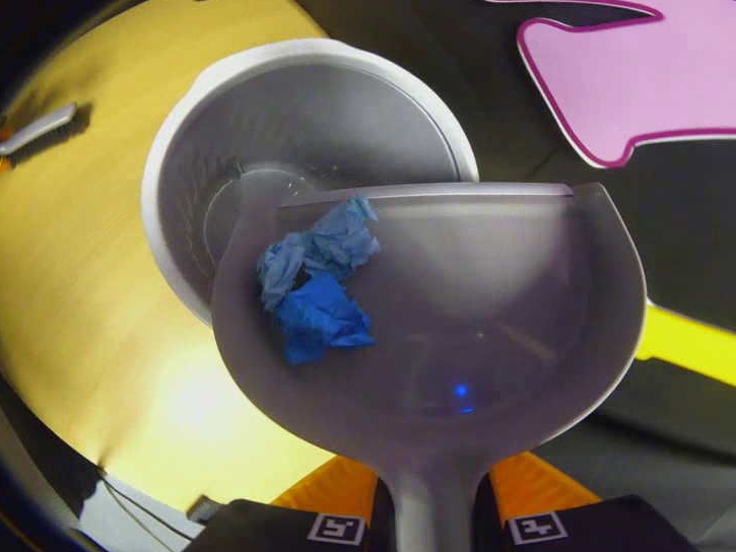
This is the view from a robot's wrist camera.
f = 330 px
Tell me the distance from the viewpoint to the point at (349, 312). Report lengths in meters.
Close to 0.158 m.
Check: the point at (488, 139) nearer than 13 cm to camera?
no
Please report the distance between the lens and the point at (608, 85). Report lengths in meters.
About 0.134 m from the camera.
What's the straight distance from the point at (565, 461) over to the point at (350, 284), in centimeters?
About 64.9 cm apart.
